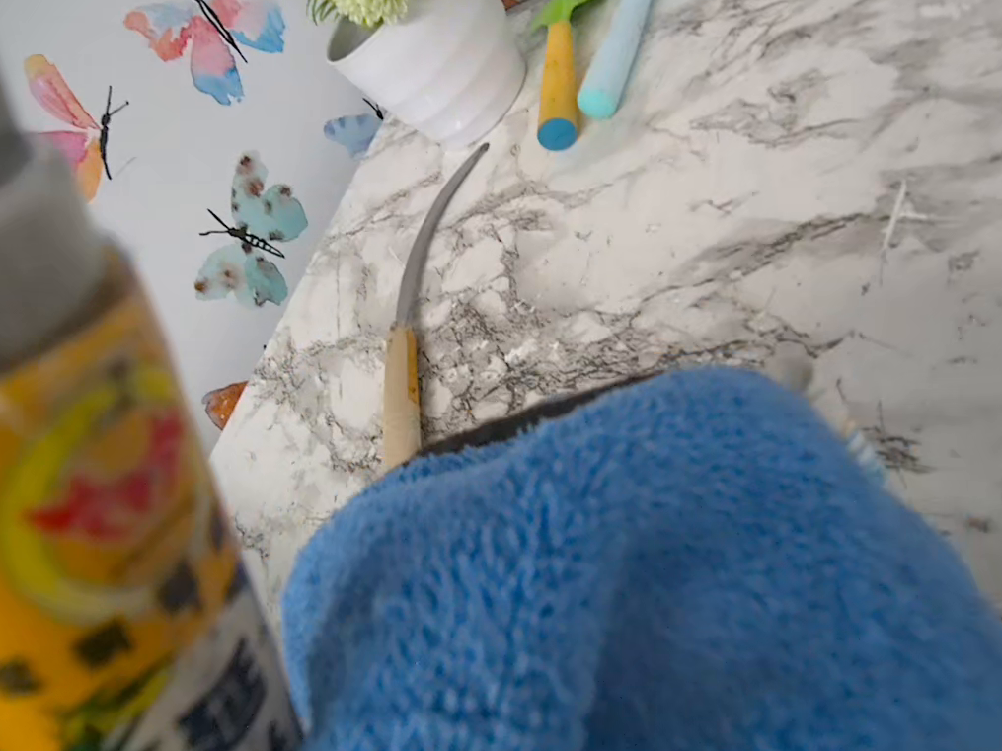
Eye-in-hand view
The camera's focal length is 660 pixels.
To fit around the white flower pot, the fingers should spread 11.6 cm.
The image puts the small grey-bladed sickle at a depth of 51.1 cm.
